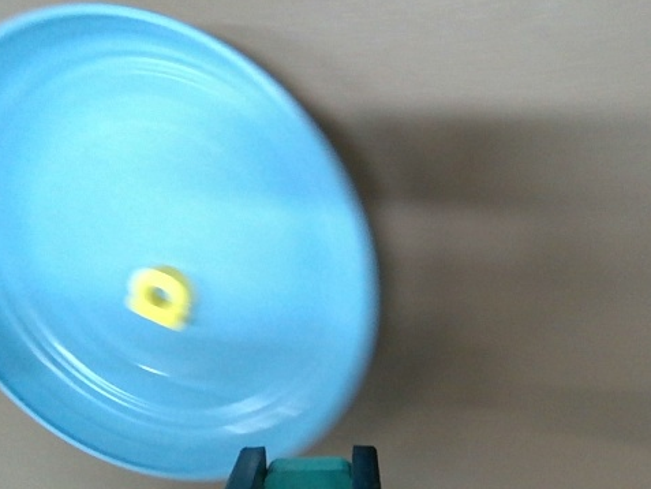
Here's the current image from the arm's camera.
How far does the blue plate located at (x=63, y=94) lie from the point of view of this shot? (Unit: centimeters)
From the viewpoint of this photo, the blue plate located at (x=63, y=94) is 21.8 centimeters away.

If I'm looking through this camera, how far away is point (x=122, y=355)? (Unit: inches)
The camera is separated from point (x=122, y=355) by 9.9 inches.

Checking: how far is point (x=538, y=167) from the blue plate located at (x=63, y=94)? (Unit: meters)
Measured point to point, point (x=538, y=167) and the blue plate located at (x=63, y=94) are 0.187 meters apart.

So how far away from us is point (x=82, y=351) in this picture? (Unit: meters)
In this image, the depth of point (x=82, y=351) is roughly 0.255 meters.

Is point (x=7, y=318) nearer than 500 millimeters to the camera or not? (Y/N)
Y

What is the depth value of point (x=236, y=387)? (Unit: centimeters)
The camera sees point (x=236, y=387) at a depth of 24.0 centimeters.

